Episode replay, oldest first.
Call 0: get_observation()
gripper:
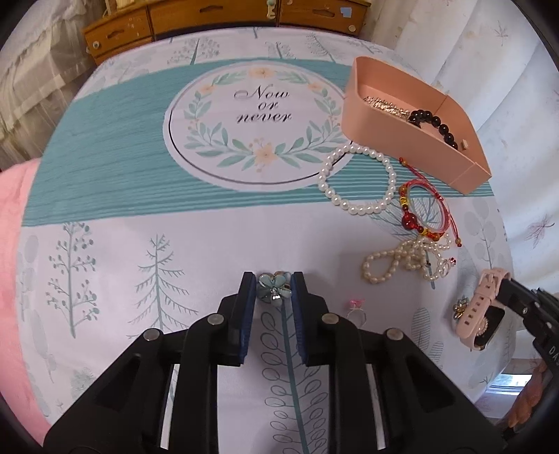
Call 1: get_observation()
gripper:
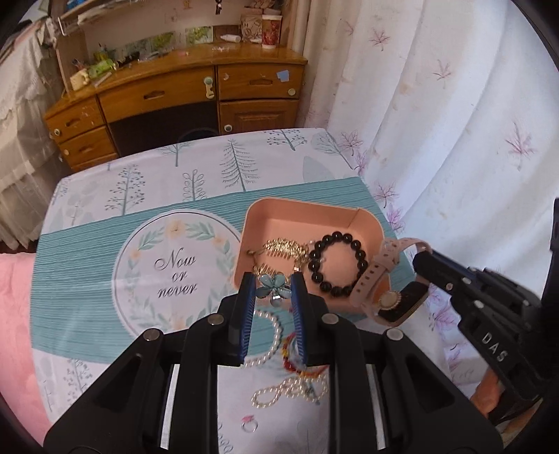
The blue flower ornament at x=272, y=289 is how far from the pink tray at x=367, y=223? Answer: around 203 mm
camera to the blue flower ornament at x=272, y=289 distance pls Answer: around 135 mm
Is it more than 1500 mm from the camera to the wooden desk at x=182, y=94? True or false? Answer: false
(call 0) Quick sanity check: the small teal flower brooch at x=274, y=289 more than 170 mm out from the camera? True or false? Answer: false
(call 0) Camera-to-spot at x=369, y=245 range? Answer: around 152 mm
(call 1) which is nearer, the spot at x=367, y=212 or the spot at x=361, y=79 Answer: the spot at x=367, y=212
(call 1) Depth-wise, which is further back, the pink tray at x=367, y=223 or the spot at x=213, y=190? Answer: the spot at x=213, y=190
